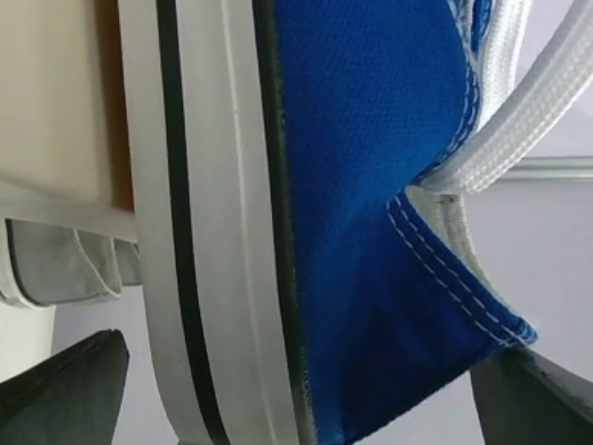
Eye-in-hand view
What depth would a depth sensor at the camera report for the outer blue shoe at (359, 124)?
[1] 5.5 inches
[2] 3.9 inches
2
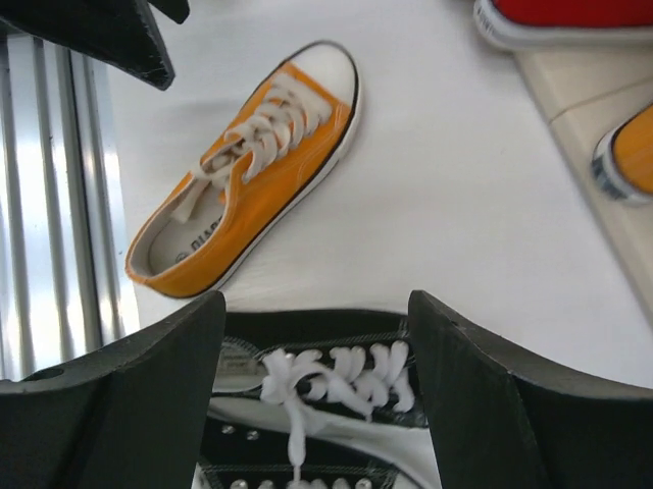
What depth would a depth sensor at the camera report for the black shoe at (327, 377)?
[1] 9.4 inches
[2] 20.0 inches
1
